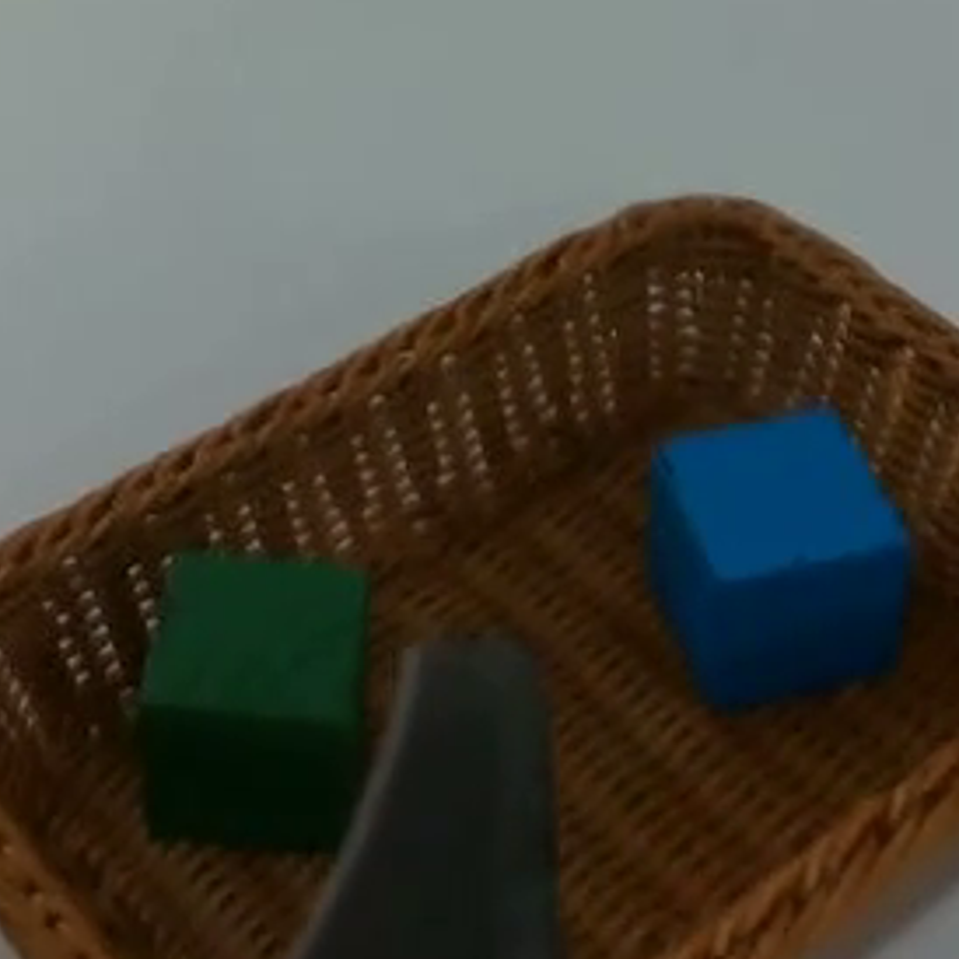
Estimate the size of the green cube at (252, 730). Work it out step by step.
Physical size ~ 6.8 cm
Edge pixels: (252, 558), (252, 848)
Apparent size = 848 - 558 = 290 px
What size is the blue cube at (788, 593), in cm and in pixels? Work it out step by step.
Physical size ~ 6.8 cm
Edge pixels: (747, 424), (811, 689)
Apparent size = sqrt((811 - 747)**2 + (689 - 424)**2) = 273 px
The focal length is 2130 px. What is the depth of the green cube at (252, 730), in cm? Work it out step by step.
Depth = focal length * physical size / apparent size = 2130 * 6.8 / 290 = 49.9 cm
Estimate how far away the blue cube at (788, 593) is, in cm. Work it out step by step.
Depth = focal length * physical size / apparent size = 2130 * 6.8 / 273 = 53.1 cm
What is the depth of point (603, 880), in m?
0.507
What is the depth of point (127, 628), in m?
0.543
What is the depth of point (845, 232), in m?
0.706
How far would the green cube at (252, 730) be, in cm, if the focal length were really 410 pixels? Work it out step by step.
Depth = focal length * physical size / apparent size = 410 * 6.8 / 290 = 9.6 cm
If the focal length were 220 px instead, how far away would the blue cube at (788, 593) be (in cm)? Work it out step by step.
Depth = focal length * physical size / apparent size = 220 * 6.8 / 273 = 5.5 cm
